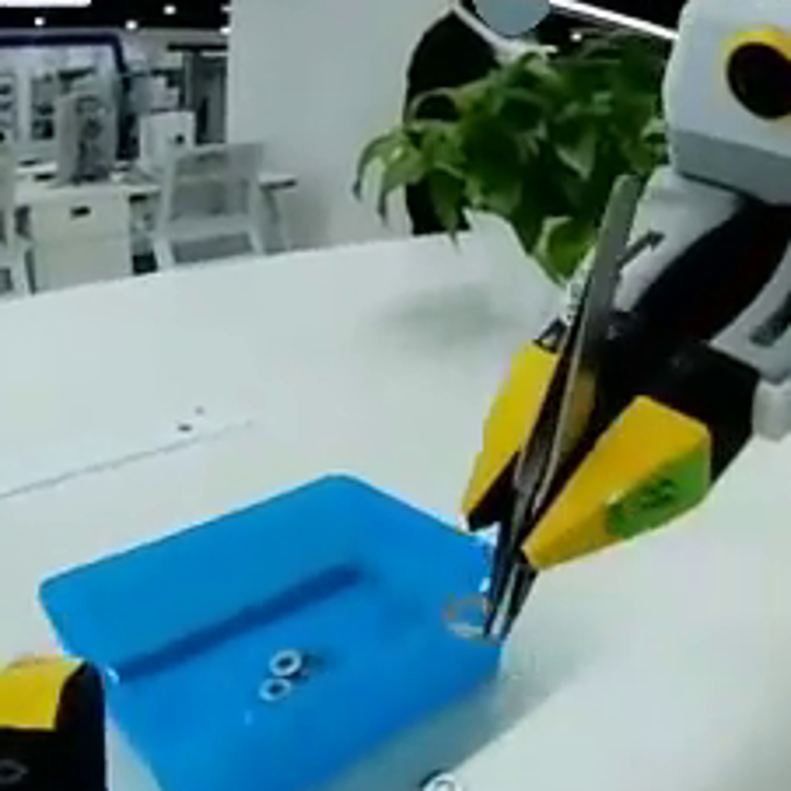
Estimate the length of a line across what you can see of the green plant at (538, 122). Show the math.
Actual size ≈ 28.8 cm
Edges: (454, 229), (604, 39)
Size in pixels = sqrt((604 - 454)^2 + (229 - 39)^2) = 242 px
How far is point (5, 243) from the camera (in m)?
2.054
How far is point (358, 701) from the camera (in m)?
0.233
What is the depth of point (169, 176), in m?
2.665
